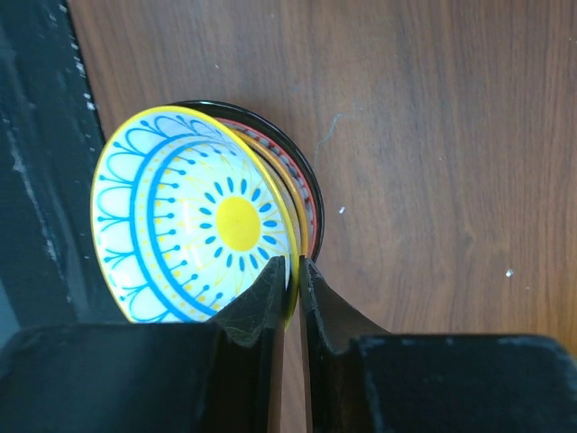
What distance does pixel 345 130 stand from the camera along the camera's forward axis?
0.25 meters

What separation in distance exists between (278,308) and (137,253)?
0.13 m

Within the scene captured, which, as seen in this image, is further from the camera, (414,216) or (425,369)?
(414,216)

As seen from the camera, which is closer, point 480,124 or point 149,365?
point 149,365

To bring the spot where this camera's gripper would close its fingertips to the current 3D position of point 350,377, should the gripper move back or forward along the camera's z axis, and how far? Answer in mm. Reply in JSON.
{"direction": "back", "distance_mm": 116}

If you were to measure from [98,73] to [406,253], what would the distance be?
0.25 m

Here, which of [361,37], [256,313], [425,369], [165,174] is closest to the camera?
[425,369]

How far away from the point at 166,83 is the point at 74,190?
0.11 m

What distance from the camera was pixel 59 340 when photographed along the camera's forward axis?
1.31 inches

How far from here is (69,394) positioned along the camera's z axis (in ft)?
0.10

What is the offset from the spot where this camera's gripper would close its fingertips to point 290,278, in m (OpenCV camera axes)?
(-0.001, 0.004, -0.010)

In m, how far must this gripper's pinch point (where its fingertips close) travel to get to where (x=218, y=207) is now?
0.07

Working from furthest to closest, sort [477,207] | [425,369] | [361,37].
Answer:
[477,207]
[361,37]
[425,369]

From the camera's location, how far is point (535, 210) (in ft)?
0.85

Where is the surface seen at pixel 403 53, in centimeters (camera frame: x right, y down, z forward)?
(7.0, -11.0, 23.0)

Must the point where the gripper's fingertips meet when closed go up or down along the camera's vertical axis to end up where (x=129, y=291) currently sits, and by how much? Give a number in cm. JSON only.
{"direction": "down", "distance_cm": 2.0}

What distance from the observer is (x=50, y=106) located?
24.3 cm

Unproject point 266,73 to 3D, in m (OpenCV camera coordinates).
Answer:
(-0.020, -0.099, 0.236)

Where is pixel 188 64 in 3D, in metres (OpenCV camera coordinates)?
(-0.071, -0.105, 0.236)

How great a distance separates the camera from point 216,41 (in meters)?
0.23

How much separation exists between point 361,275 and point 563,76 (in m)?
0.19

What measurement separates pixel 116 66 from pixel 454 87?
0.748 feet

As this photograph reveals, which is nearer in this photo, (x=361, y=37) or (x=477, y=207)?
(x=361, y=37)

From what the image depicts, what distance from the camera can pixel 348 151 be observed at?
25.0cm

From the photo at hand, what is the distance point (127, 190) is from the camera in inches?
7.34

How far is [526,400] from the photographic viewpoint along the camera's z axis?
1.17 inches

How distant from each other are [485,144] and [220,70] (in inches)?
7.45
